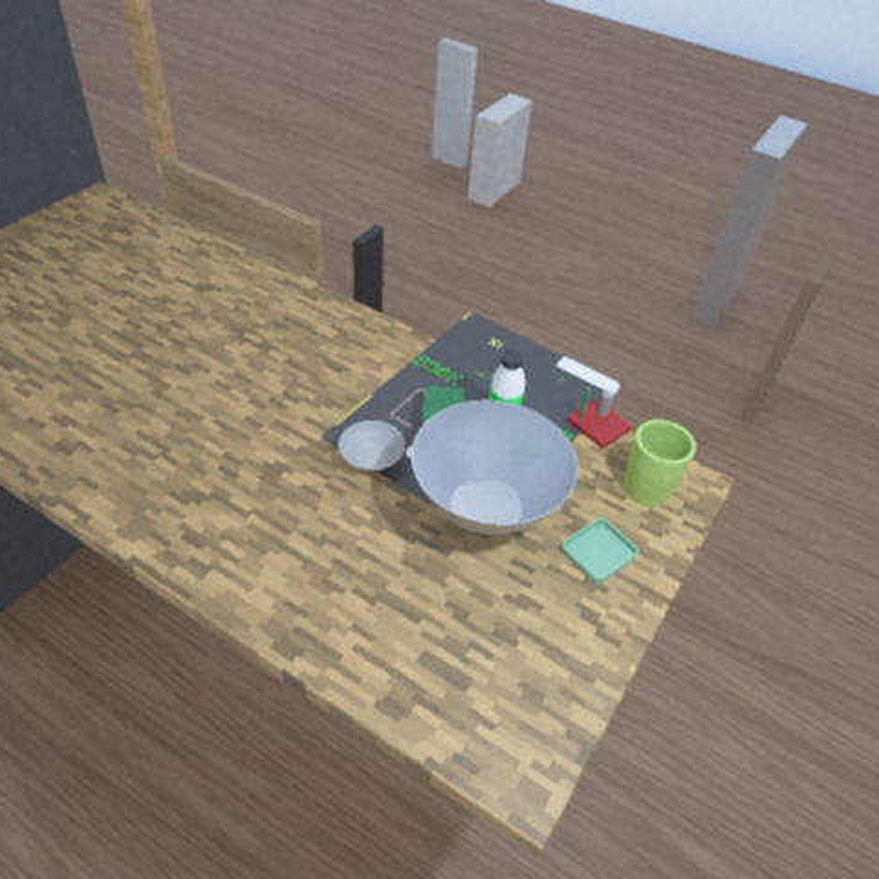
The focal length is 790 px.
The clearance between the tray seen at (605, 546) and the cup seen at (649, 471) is 6.5 cm.
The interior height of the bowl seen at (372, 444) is 2.7 cm.
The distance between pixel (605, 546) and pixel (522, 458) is 16.4 cm.
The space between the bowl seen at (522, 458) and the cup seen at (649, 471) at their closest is 9.3 cm.
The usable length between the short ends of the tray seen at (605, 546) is 7.7 cm.
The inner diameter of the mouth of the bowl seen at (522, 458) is 21.1 cm.
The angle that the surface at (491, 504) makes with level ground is 0°.
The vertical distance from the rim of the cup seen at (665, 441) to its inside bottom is 9.7 cm.
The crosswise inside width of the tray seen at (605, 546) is 6.8 cm.
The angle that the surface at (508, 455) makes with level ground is 55°.
